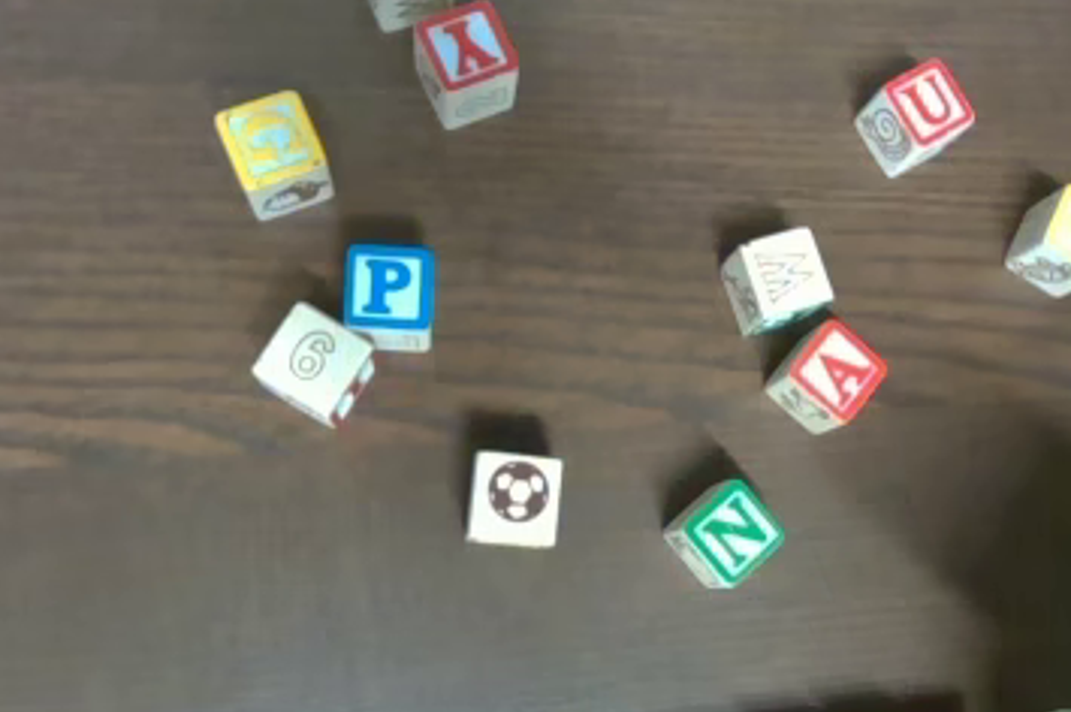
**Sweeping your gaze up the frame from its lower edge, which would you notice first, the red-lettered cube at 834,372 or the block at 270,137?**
The red-lettered cube.

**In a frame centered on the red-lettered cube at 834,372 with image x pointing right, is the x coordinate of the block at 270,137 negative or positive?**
Negative.

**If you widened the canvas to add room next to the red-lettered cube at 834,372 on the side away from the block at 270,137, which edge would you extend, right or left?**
Right.

